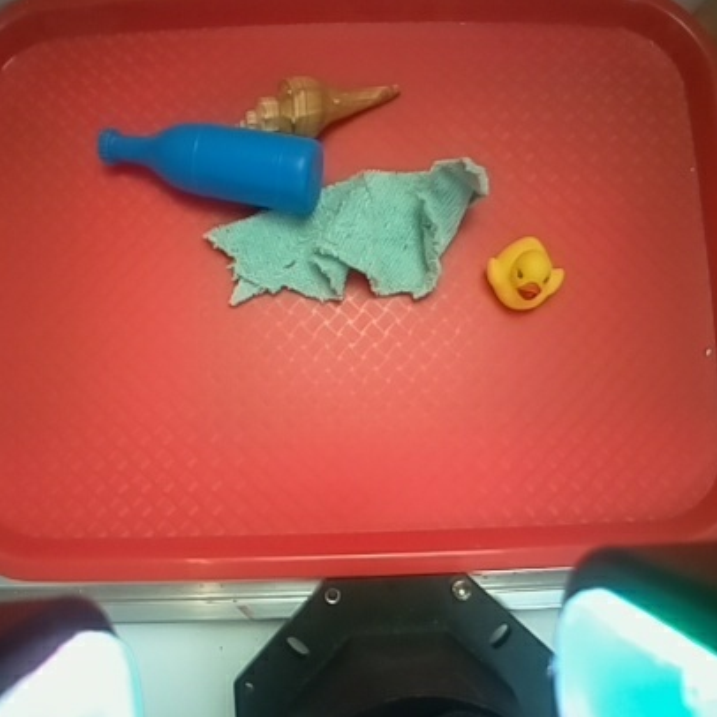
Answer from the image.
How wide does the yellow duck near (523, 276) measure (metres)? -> Roughly 0.031 metres.
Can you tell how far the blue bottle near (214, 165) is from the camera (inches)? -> 10.4 inches from the camera.
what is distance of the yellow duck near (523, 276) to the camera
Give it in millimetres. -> It's roughly 276 millimetres from the lens.
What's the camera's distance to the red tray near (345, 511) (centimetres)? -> Roughly 28.2 centimetres.
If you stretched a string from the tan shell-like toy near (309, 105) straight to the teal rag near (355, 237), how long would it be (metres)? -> Around 0.065 metres, point to point.
